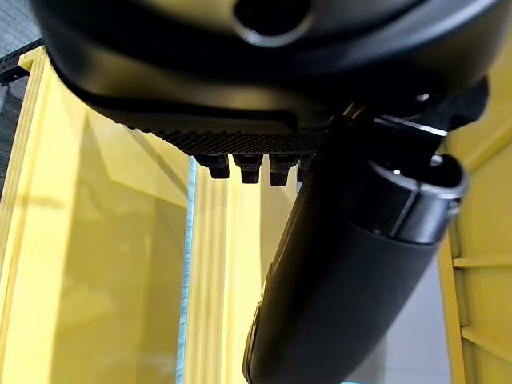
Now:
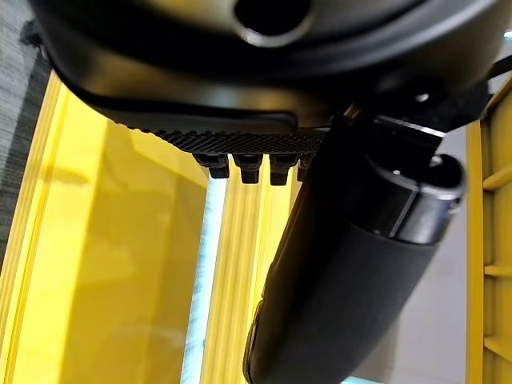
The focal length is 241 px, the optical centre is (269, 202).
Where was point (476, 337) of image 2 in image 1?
[453, 328]
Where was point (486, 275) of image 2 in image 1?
[455, 267]
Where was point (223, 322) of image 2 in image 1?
[201, 340]
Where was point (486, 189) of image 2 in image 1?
hidden
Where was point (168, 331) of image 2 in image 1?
[157, 358]
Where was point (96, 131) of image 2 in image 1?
[68, 163]
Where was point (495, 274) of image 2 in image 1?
[464, 266]
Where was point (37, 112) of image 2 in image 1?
[8, 148]
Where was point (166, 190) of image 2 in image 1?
[145, 214]
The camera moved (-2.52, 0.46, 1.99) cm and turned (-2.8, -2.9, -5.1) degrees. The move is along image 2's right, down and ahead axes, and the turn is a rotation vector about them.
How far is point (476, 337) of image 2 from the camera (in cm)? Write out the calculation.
In image 1: (453, 328)
Lens distortion: small
Without the rotation = (453, 328) rotated by (2.8, 2.9, 5.1) degrees = (456, 334)
Disparity in x = 456 - 476 = -20 px
Pixels from centre = 456 - 269 = 187 px
Depth = (focal length × move right - pixels from centre × move ahead) / disparity = (241 × (-2.52) - 187 × 1.99) / (-20) = (-607.32 - 372.13) / (-20) = -979.45 / (-20) = 49.0 cm
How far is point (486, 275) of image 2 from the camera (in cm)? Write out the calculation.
In image 1: (455, 267)
Lens distortion: small
Without the rotation = (455, 267) rotated by (2.8, 2.9, 5.1) degrees = (466, 274)
Disparity in x = 466 - 486 = -20 px
Pixels from centre = 466 - 269 = 197 px
Depth = (focal length × move right - pixels from centre × move ahead) / disparity = (241 × (-2.52) - 197 × 1.99) / (-20) = (-607.32 - 392.03) / (-20) = -999.35 / (-20) = 50.0 cm
